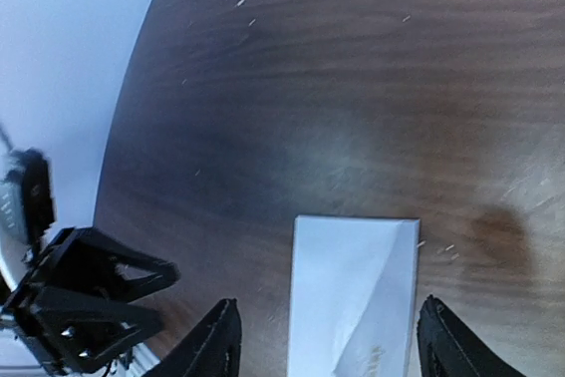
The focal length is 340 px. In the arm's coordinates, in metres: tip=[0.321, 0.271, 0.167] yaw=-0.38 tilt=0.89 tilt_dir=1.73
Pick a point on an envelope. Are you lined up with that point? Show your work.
Envelope: at (353, 264)
Spot straight below the gripper: (448, 272)
Offset right in the picture ≈ -0.077 m
Offset up in the picture ≈ 0.007 m
Picture right, in the arm's axes = (cos(yaw), sin(yaw)) = (cos(-0.38), sin(-0.38)) = (0.929, -0.371)
Picture up, in the arm's axes = (-sin(yaw), cos(yaw)) = (0.371, 0.929)
Move = offset right * picture right + offset up * picture up = -0.077 * (0.929, -0.371) + 0.007 * (0.371, 0.929) = (-0.069, 0.035) m
Goal = tip + move = (0.321, 0.271) + (-0.069, 0.035) = (0.252, 0.306) m
Distance to move = sqrt((-0.069)^2 + 0.035^2) = 0.077 m
Lined up (within 0.02 m)? 0.077 >= 0.02, so no
